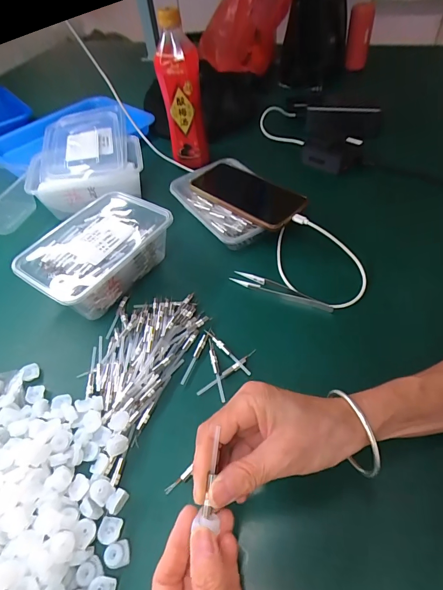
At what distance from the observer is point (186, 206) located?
0.509 meters

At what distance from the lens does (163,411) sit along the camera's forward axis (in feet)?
1.123

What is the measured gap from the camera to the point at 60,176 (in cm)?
53.1

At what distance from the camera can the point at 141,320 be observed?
1.316 ft

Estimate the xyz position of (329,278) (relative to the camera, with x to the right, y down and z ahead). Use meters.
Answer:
(0.139, -0.022, 0.461)

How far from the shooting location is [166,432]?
33.0 cm

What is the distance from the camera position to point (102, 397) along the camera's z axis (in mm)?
348

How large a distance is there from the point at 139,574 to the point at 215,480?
0.109 meters

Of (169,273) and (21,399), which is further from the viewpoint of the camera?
(169,273)

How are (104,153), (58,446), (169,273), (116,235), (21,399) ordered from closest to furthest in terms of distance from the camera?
(58,446)
(21,399)
(116,235)
(169,273)
(104,153)

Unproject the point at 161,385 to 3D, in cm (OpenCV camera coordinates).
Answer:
(-6.0, 9.0, 35.5)

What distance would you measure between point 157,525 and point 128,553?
0.027 meters

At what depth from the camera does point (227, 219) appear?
480 millimetres

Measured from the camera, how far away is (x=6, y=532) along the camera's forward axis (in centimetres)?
26.4

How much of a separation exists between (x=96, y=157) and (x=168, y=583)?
1.749 ft

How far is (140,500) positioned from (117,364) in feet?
0.421

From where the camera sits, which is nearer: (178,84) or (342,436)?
(342,436)

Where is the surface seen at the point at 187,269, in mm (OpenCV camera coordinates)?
(-47, -35, 492)

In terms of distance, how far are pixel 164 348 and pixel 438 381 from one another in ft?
0.820

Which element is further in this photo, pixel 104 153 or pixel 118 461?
pixel 104 153

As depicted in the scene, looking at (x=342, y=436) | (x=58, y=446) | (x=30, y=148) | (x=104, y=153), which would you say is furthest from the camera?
(x=30, y=148)

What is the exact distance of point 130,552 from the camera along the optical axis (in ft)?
0.894

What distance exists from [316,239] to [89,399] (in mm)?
322
